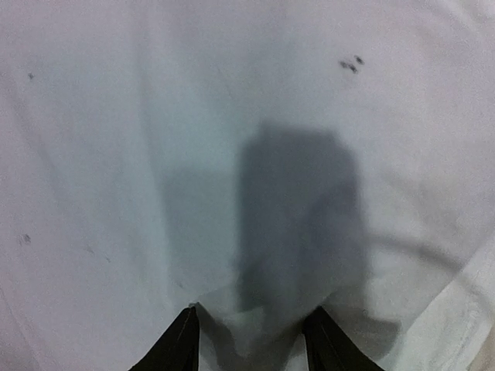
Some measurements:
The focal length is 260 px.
> Wrist camera view: which way, up or down, to aim the gripper at the white cloth located at 199,151?
up
> Distance the end effector must still advance to draw even with the white cloth located at 199,151? I need it in cm. Number only.
1.9
> What lateral offset separates the white cloth located at 199,151 from the gripper's fingertips? I need it in cm. Number only. Use signs: + is right.
-1.7
